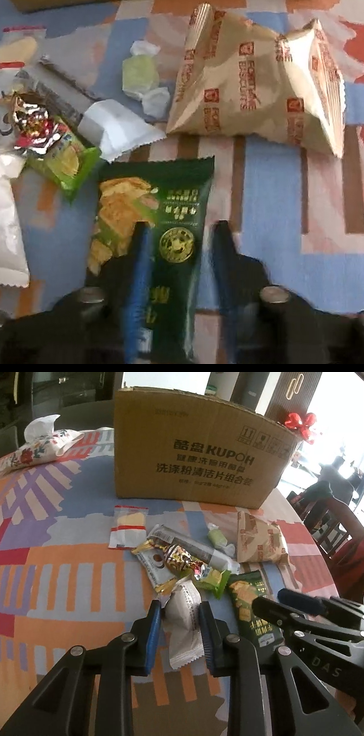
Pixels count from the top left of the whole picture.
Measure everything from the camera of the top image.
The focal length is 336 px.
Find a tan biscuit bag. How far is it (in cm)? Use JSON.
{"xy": [252, 88], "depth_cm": 13.1}
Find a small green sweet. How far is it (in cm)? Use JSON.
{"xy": [141, 74], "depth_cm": 17.2}
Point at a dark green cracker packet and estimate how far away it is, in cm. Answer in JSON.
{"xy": [171, 234], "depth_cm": 12.2}
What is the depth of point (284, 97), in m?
0.126
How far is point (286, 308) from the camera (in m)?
0.071
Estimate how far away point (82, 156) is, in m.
0.149
